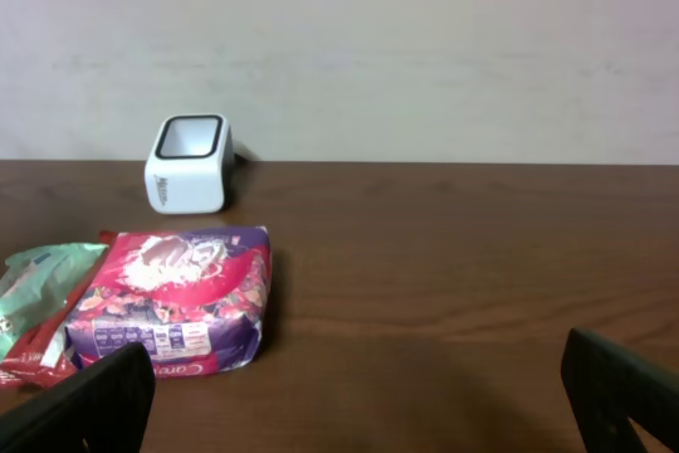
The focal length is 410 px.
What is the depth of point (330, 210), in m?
0.485
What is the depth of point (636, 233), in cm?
43.5
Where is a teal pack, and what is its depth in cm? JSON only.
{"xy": [45, 271], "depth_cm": 32.3}
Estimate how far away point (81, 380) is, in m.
0.076
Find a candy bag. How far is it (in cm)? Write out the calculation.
Position in the image: (177, 293)
Opposite edges: (76, 309), (265, 298)
Size in pixels = √((265 − 76)² + (309 − 298)²) = 189 px
Actual size ≈ 12.4 cm
Depth = focal length × actual size / size in pixels = 410 × 12.4 / 189 = 26.9 cm
